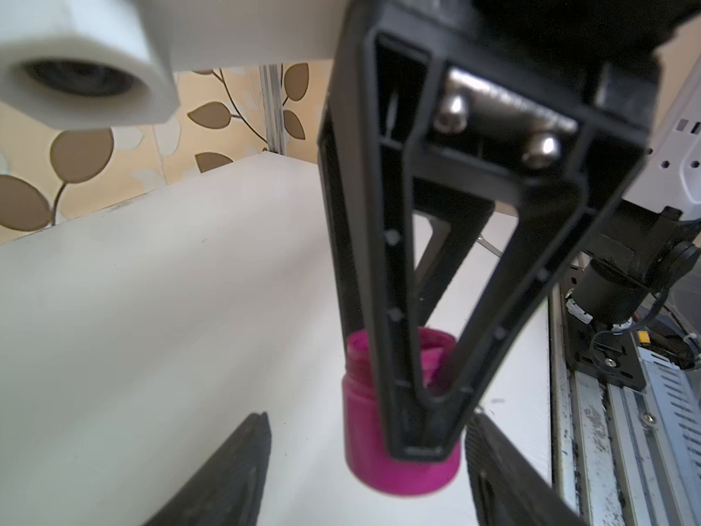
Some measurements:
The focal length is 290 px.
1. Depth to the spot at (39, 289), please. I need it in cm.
Around 37.1 cm.
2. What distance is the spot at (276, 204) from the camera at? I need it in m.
Around 0.566 m.
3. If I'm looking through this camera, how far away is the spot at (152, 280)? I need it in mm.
Around 388 mm.
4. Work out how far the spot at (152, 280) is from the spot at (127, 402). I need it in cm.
Around 16.5 cm.
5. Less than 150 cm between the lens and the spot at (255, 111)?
Yes.
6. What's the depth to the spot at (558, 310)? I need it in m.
Around 0.363 m.
